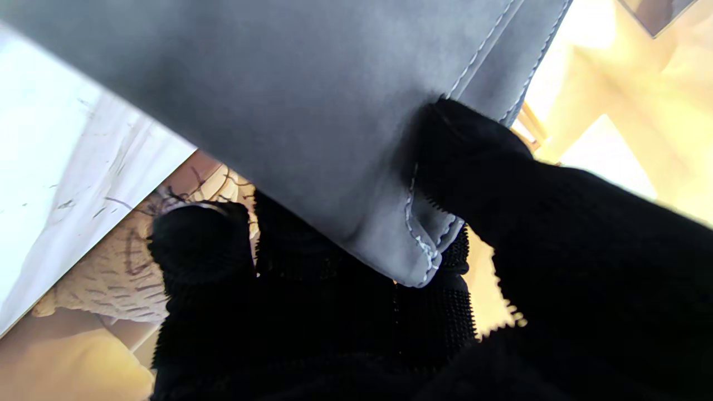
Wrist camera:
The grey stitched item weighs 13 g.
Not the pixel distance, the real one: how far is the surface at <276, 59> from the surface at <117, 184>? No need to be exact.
Around 0.36 m.
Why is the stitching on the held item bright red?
The stitching isn't red, it's a pale whitish grey.
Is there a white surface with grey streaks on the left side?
Yes, on the left.
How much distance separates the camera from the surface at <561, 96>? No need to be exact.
Its depth is about 0.48 m.
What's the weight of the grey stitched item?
13 g
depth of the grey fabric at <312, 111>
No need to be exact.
0.08 m.
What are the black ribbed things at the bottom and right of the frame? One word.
Gripper
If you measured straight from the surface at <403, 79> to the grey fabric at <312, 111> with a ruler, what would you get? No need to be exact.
0.03 m
